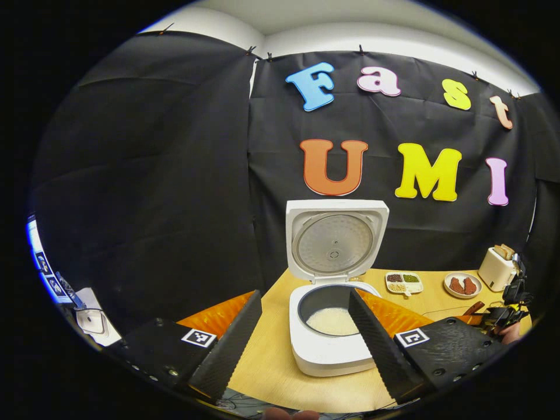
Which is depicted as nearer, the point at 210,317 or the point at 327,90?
the point at 210,317

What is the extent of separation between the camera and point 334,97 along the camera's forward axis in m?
0.716

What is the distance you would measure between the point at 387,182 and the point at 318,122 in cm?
45.0

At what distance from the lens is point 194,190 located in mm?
698

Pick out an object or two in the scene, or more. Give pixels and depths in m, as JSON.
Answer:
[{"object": "lid", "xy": [335, 242], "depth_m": 0.396}, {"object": "cooker", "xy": [330, 344], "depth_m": 0.239}]

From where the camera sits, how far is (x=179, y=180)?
0.642 metres

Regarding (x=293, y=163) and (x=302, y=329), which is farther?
(x=293, y=163)

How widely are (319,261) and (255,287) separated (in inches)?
27.93

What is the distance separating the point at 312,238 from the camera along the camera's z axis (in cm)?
39.3

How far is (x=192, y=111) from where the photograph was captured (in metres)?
0.608

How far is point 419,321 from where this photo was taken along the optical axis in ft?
0.216

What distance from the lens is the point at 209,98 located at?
2.118 feet

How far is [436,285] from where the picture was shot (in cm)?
47.1

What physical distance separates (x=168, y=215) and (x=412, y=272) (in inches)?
40.31

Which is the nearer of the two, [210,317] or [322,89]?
[210,317]

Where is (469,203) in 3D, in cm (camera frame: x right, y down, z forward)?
(90.9, -3.9, 54.5)

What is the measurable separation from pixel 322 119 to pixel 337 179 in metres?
0.333

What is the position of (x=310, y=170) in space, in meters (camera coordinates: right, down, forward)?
(0.135, -0.210, 0.832)
